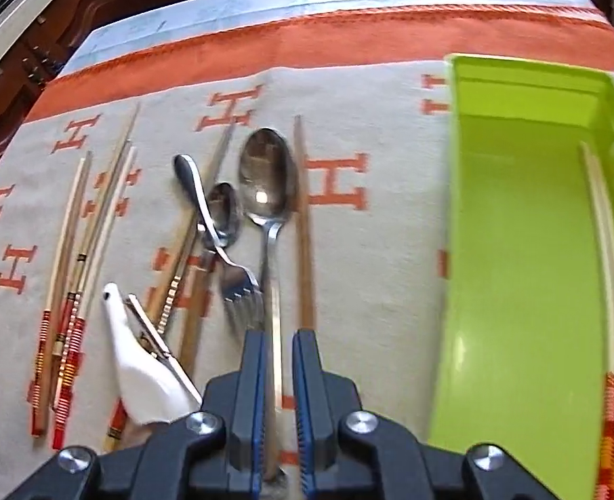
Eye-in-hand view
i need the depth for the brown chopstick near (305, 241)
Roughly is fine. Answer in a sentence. It's 238 millimetres away.
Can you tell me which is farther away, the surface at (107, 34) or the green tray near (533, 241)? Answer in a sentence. The surface at (107, 34) sits farther back.
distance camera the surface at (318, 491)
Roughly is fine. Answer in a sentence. It's about 67 millimetres away.
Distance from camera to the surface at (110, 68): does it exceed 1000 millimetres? No.
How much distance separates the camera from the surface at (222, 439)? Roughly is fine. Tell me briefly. 75 millimetres, roughly.
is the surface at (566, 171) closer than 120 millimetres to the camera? No.
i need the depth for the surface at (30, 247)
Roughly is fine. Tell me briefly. Roughly 291 millimetres.
